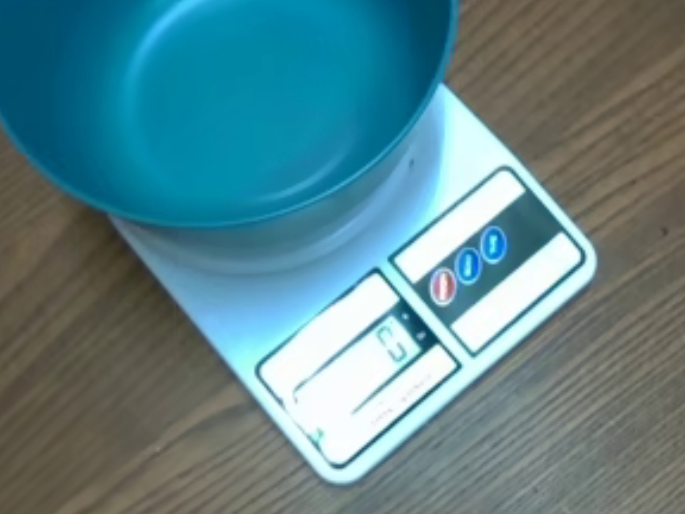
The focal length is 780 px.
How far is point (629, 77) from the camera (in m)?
0.37
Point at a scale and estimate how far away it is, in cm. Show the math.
Pixel: (362, 303)
Edge pixels: (226, 359), (495, 139)
Size in pixels = sqrt((495 - 226)^2 + (359 - 139)^2) = 348 px
Real size ≈ 15.2 cm
Depth = focal length * real size / size in pixels = 780 * 15.2 / 348 = 34.1 cm
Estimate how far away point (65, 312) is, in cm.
35.3
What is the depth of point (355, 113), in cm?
32.5
